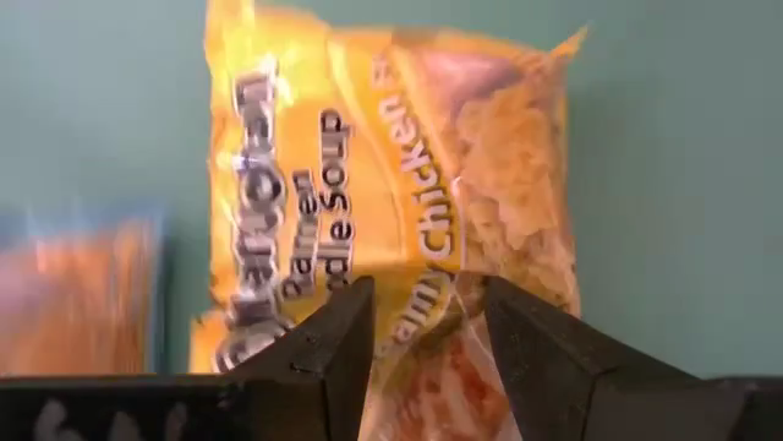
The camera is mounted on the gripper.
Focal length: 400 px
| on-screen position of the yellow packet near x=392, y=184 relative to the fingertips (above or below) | above |
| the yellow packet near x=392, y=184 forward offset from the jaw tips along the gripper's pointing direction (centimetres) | 0.7 |
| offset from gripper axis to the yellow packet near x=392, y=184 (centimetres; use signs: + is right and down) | [-1.1, -2.9] |
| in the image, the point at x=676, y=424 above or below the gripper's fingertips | below |
